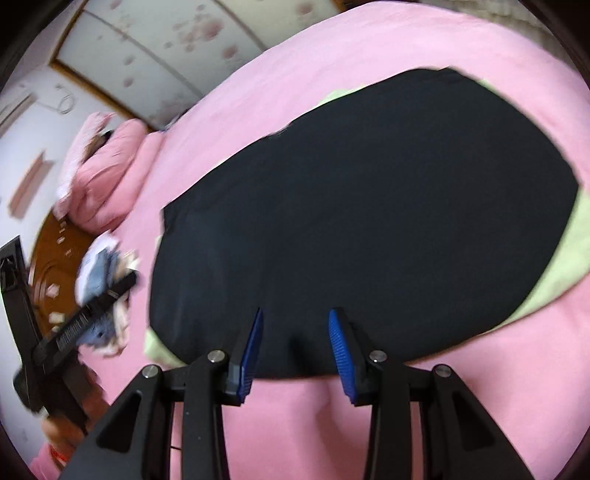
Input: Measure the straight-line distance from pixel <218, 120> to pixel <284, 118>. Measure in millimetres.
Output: 356 millimeters
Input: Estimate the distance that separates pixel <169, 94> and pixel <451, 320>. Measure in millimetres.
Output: 2341 millimeters
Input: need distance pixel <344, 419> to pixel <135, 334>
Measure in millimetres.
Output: 514 millimeters
